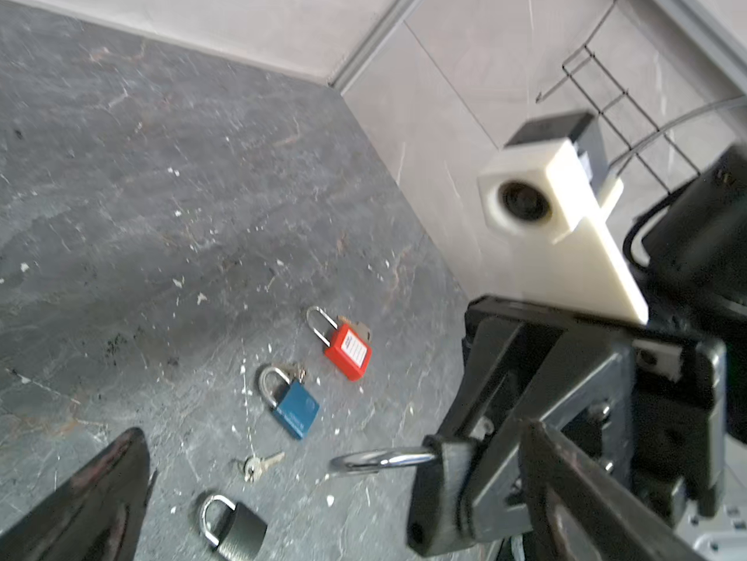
Tell me if the grey padlock at <234, 533> is up or down from the blue padlock at <294, 405> in this photo. Answer: Down
Along the camera's axes, how far is it from the red padlock at <346, 347> to the grey padlock at <234, 533> in each of left/right, up/down and forward/back? Answer: Left 8.1 cm, down 7.7 cm, back 15.5 cm
What camera-frame translation would place the blue padlock at <294, 405> exactly where the small loose key at <262, 463> is (left/right, up/down, forward/back)? Answer: Left 2.3 cm, down 3.1 cm, back 3.2 cm
